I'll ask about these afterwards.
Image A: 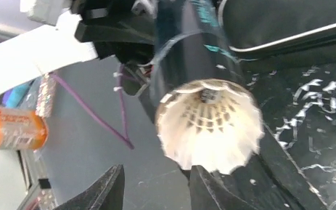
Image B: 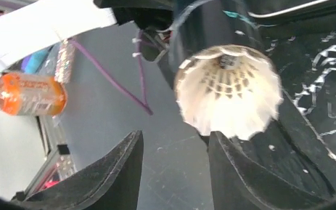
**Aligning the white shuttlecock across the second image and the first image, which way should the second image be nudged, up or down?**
down

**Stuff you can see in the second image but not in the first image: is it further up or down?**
down

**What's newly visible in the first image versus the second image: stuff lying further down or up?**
up

